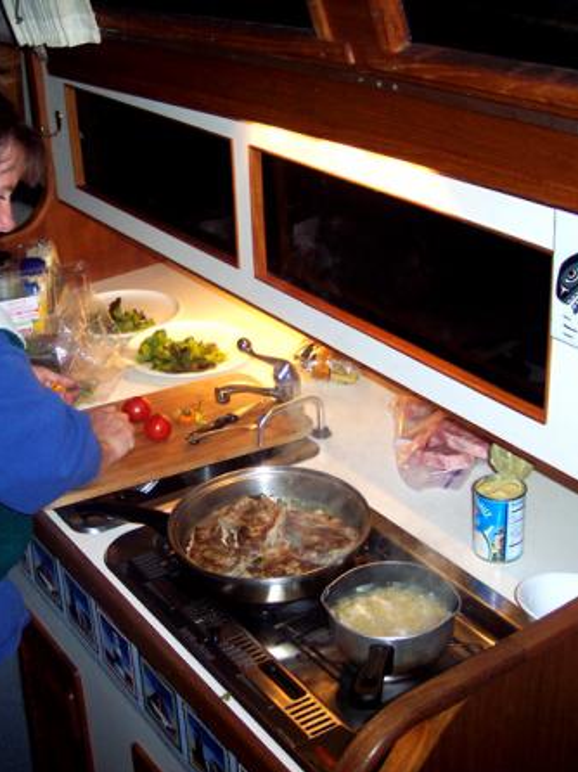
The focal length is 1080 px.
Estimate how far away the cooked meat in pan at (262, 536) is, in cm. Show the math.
Opposite edges: (186, 542), (360, 542)
Actual size ~ 27.9 cm
Apparent size = 360 - 186 = 174 px
Depth = focal length * actual size / apparent size = 1080 * 27.9 / 174 = 173.2 cm
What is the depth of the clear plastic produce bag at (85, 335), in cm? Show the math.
Opposite edges: (79, 264), (90, 404)
Actual size ~ 31.6 cm
Apparent size = sqrt((90 - 79)**2 + (404 - 264)**2) = 140 px
Depth = focal length * actual size / apparent size = 1080 * 31.6 / 140 = 243.8 cm
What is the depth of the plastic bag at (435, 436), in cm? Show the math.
Opposite edges: (393, 444), (489, 445)
Actual size ~ 16.8 cm
Apparent size = sqrt((489 - 393)**2 + (445 - 444)**2) = 96 px
Depth = focal length * actual size / apparent size = 1080 * 16.8 / 96 = 189.0 cm
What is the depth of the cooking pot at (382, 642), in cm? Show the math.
Opposite edges: (375, 561), (375, 704)
Actual size ~ 18.6 cm
Apparent size = 704 - 561 = 143 px
Depth = focal length * actual size / apparent size = 1080 * 18.6 / 143 = 140.5 cm
